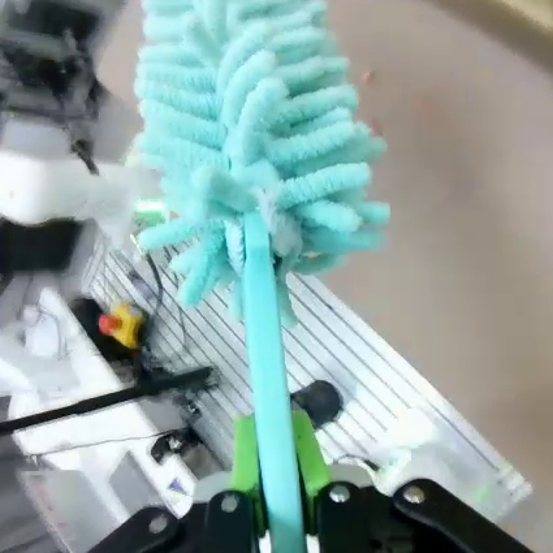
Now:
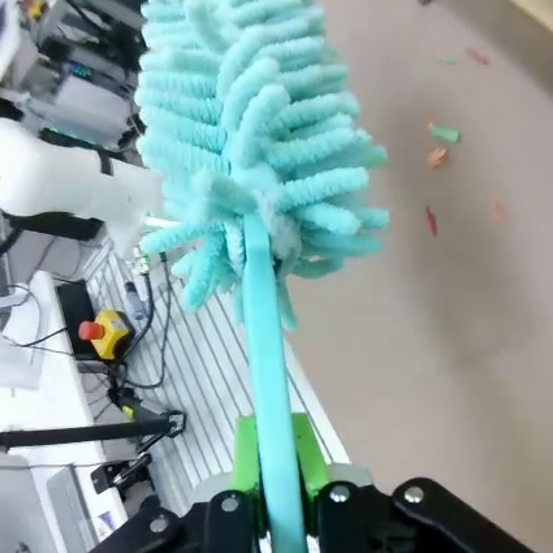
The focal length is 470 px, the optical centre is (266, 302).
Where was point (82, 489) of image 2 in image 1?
[145, 470]
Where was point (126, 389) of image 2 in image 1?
[155, 369]
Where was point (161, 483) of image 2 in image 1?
[213, 438]
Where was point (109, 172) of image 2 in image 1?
[98, 175]
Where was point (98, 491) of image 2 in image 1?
[161, 463]
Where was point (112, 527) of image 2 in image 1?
[180, 490]
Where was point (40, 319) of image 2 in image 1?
[59, 329]
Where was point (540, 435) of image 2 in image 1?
[510, 255]
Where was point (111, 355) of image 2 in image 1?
[133, 341]
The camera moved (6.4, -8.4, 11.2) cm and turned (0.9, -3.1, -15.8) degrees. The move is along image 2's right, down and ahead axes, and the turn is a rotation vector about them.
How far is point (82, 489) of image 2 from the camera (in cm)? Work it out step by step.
Match in image 1: (145, 470)
Lens distortion: too large to triangulate
Depth by eye ≈ 83.7 cm
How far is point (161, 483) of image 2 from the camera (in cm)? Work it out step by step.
Match in image 1: (213, 438)
Lens distortion: too large to triangulate
Depth by eye ≈ 84.9 cm
